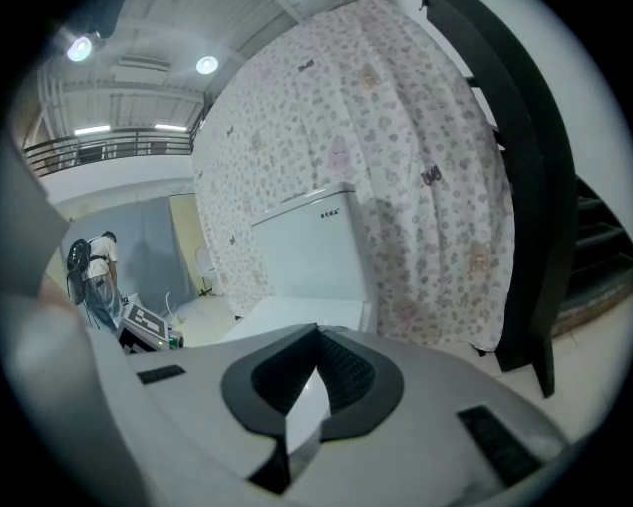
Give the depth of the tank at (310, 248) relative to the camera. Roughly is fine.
Around 41 cm.

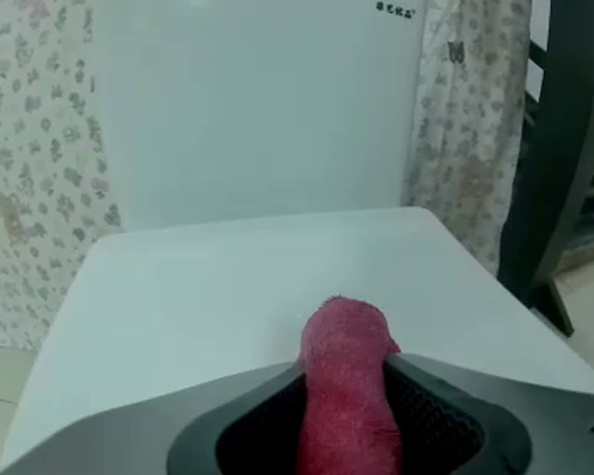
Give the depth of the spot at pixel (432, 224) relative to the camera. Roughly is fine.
Around 24 cm.

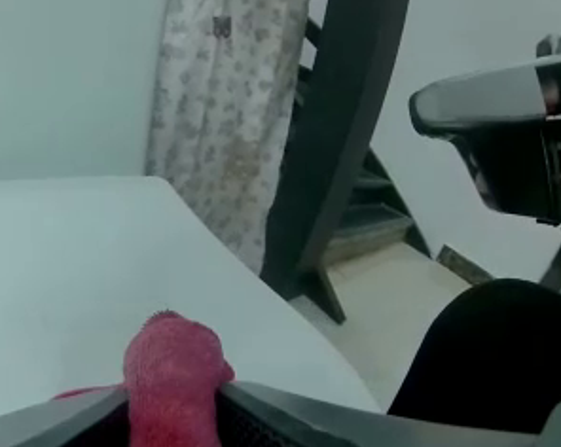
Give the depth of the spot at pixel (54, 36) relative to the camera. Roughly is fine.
Around 19 cm.

